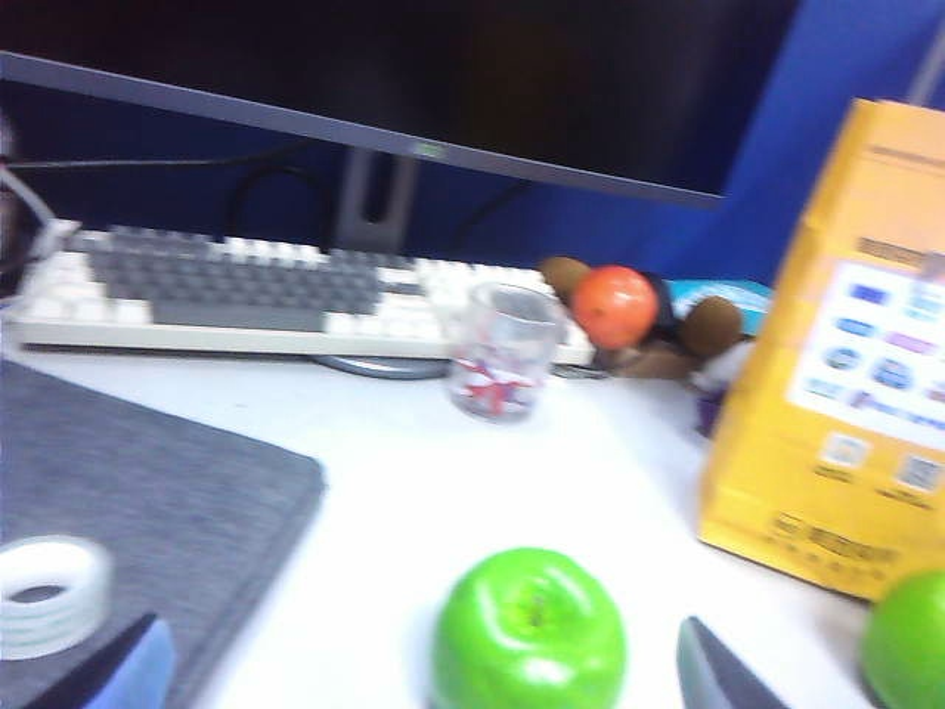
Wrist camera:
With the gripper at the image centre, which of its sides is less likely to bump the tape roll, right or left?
Right
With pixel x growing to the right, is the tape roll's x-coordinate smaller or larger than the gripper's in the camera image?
Smaller
